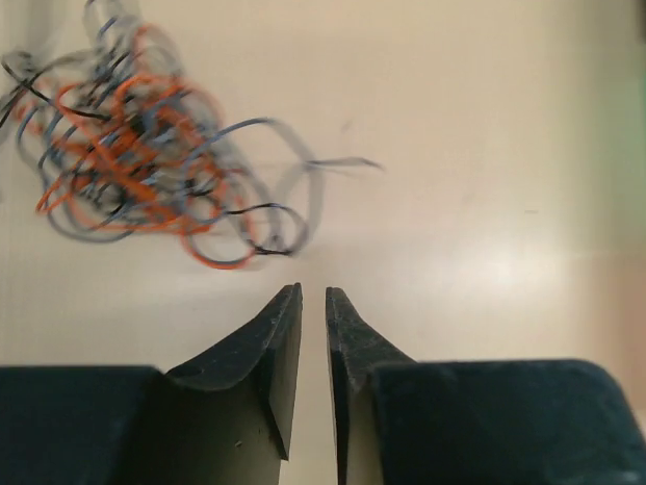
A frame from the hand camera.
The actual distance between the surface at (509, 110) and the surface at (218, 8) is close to 180 millimetres.
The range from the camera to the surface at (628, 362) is 230 millimetres.
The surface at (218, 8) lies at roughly 235 millimetres from the camera.
